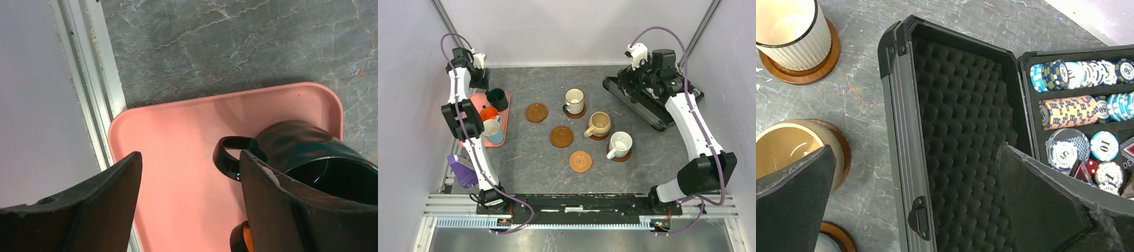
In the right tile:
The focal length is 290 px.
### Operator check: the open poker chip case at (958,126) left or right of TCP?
Right

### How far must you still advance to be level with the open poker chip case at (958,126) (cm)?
Approximately 10.5 cm

